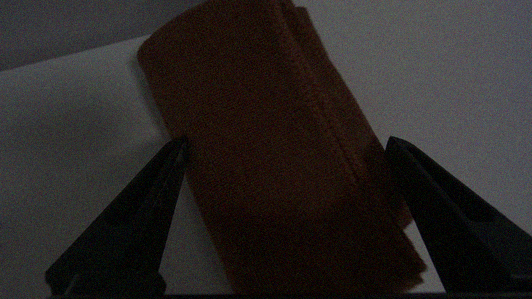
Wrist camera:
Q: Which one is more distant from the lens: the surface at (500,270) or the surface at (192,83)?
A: the surface at (192,83)
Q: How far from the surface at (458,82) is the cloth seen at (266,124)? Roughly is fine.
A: 16 cm
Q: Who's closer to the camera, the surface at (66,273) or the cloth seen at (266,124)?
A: the surface at (66,273)
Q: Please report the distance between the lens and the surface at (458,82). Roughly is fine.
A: 19 cm
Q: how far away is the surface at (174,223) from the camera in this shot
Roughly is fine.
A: 14 cm
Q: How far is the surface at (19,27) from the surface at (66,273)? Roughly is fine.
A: 14 cm
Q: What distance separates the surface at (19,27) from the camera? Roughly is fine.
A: 13 cm
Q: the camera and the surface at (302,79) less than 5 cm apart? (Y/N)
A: N
